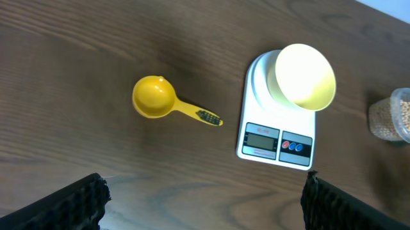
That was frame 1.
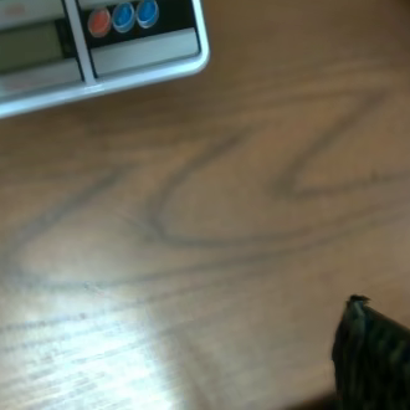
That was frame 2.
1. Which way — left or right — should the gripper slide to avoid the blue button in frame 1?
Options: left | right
left
